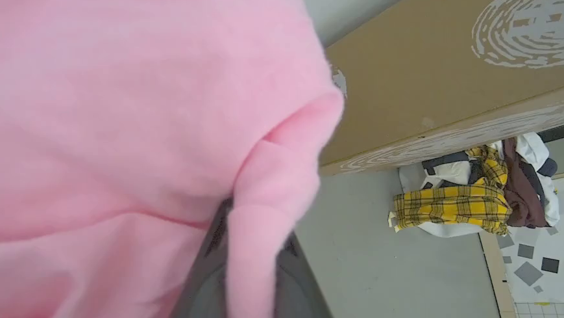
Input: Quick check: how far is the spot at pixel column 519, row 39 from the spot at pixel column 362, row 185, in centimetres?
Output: about 58.9 cm
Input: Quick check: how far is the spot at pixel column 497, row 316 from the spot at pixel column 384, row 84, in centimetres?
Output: about 133.6 cm
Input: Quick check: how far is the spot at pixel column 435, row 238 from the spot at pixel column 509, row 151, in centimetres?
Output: about 42.5 cm
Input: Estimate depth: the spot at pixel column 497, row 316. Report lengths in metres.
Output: about 1.407 m
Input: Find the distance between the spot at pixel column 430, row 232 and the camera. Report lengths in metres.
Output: about 1.142 m
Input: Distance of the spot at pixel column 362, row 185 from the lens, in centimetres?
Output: about 100.8 cm
